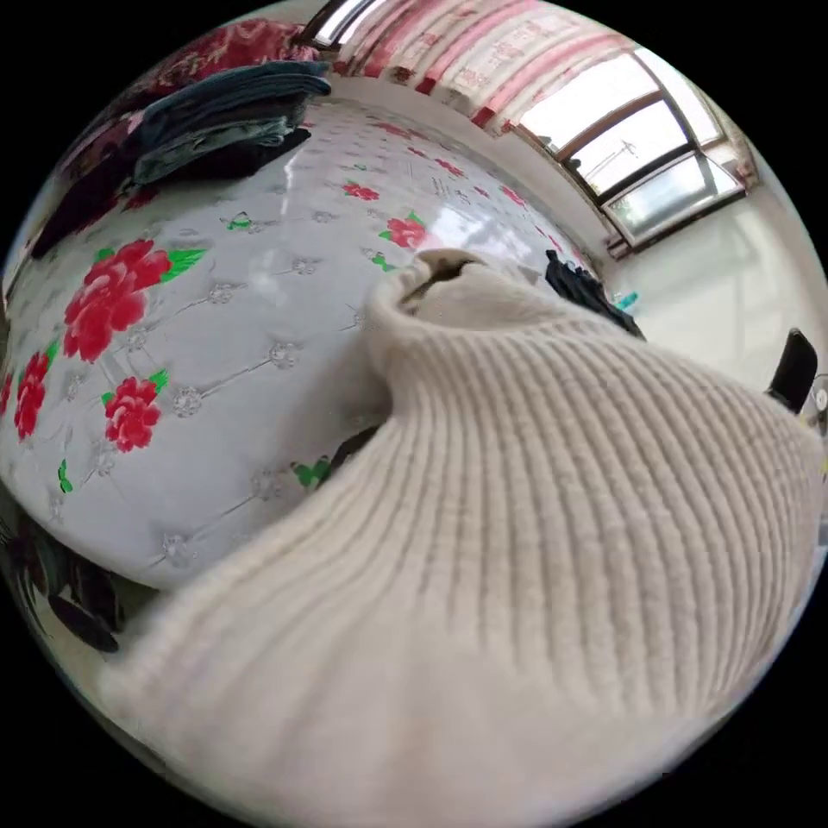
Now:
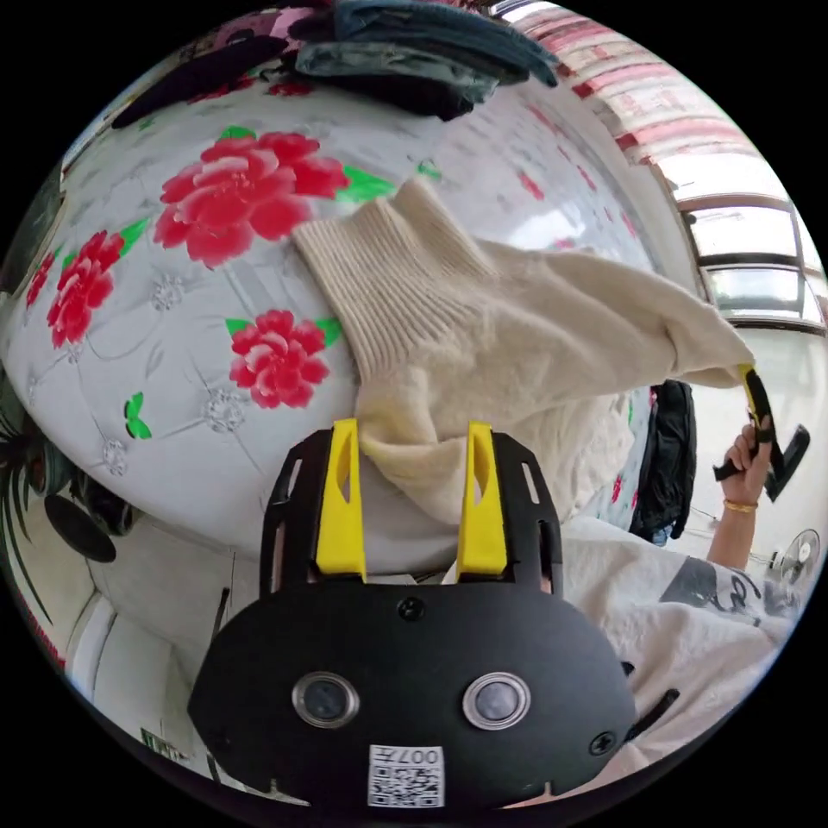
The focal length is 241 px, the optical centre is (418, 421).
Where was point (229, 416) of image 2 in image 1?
[106, 463]
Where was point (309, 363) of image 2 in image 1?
[147, 411]
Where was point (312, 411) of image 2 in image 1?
[152, 446]
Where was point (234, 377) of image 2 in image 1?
[107, 435]
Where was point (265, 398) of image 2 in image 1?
[124, 445]
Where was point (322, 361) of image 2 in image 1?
[155, 407]
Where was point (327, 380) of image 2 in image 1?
[160, 420]
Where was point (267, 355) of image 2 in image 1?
[123, 414]
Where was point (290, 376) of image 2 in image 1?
[137, 424]
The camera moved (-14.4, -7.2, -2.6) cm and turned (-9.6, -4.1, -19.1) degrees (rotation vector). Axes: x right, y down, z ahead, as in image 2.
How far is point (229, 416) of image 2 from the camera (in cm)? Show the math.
In image 1: (106, 463)
Lens distortion: too large to triangulate
Estimated depth ~ 14.5 cm
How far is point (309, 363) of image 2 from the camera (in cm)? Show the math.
In image 1: (147, 411)
Lens distortion: too large to triangulate
Estimated depth ~ 17.4 cm
